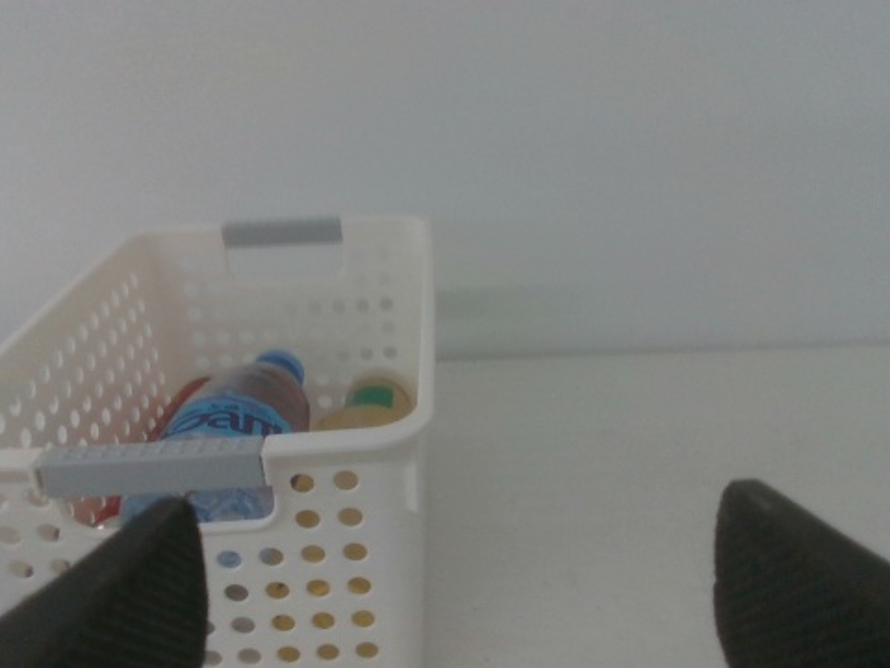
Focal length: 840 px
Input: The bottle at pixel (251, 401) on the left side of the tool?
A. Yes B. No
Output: A.
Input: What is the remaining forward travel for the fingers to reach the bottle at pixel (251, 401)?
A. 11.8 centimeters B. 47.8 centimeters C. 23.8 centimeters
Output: C.
